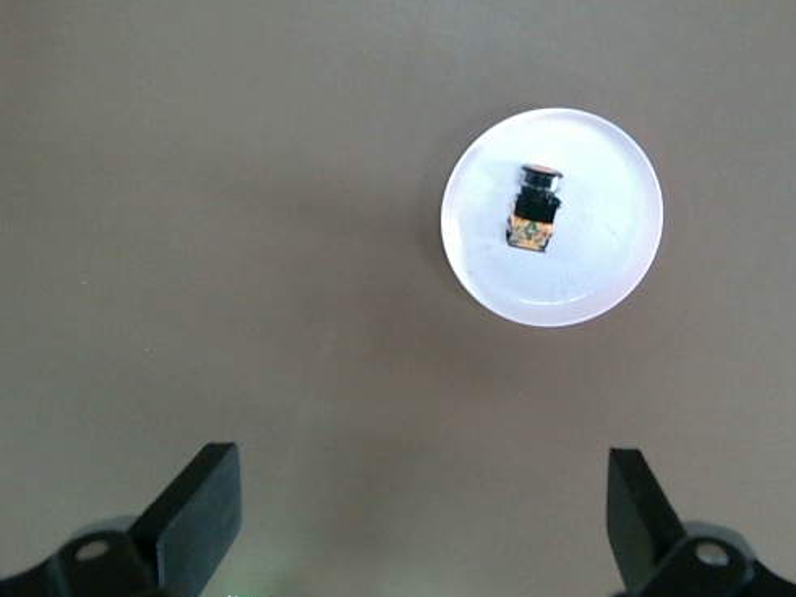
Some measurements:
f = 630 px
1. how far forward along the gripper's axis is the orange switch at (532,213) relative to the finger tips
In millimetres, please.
351
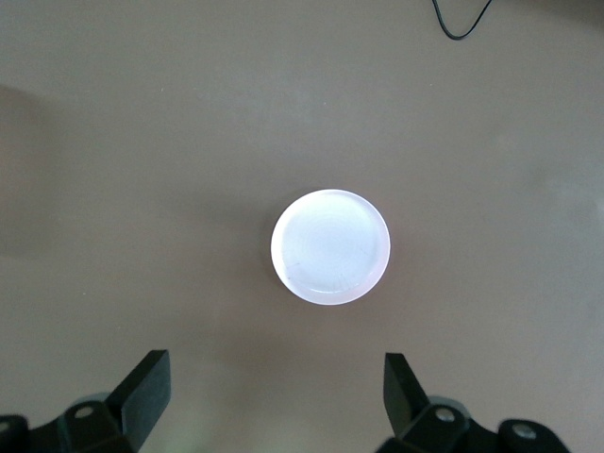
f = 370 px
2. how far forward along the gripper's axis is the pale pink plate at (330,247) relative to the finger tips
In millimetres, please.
419
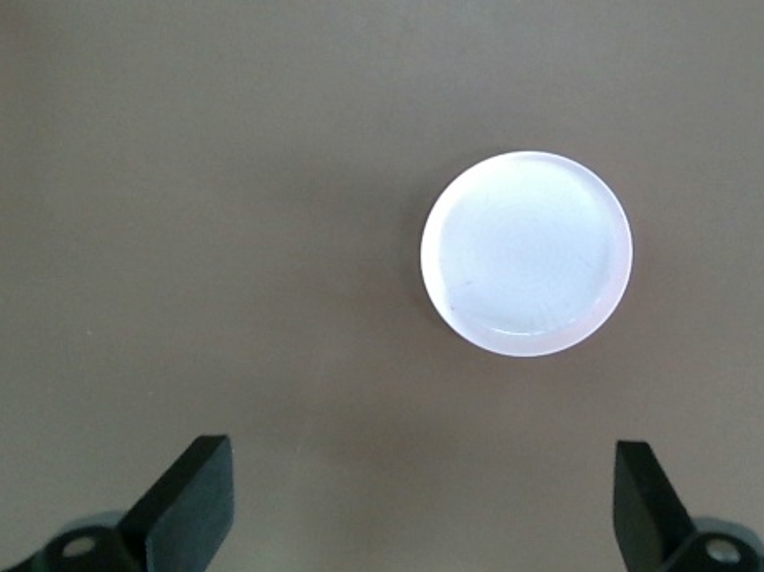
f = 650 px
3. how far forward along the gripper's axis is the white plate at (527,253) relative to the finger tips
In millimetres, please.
422
